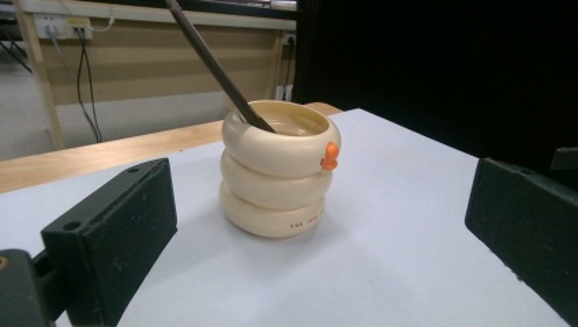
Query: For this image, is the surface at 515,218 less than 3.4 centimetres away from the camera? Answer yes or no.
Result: No
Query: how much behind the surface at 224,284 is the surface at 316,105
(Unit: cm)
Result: 44.4 centimetres
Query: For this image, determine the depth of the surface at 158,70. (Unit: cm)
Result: 143.9 centimetres
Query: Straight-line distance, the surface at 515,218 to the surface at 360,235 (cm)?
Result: 22.1 centimetres
